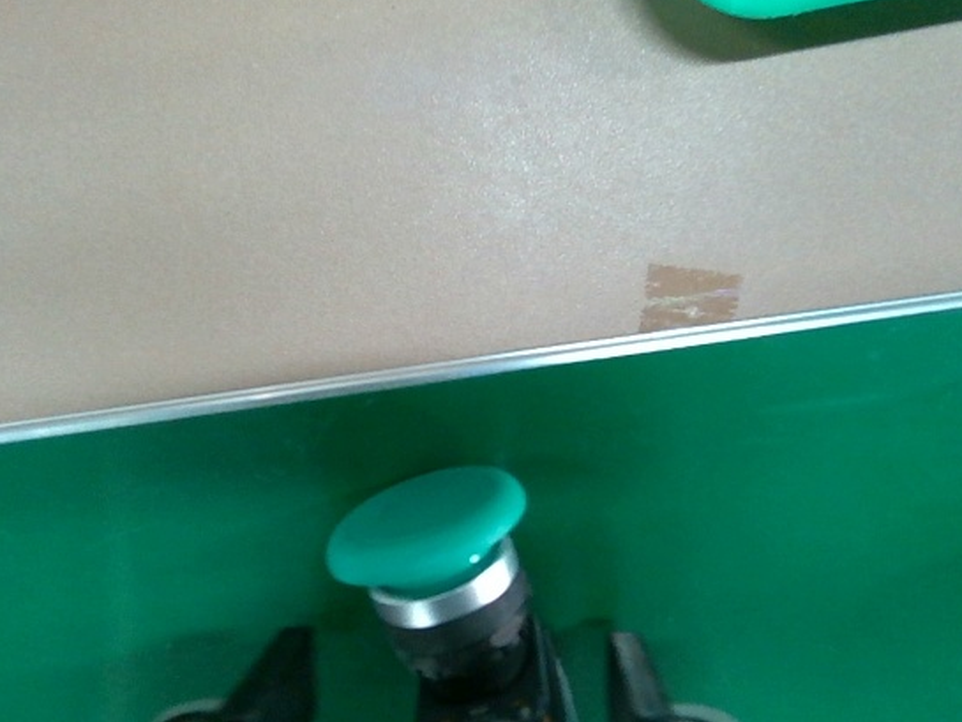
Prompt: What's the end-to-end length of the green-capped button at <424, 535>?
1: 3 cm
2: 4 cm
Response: 2

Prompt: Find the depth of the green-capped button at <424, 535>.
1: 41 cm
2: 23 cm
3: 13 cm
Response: 3

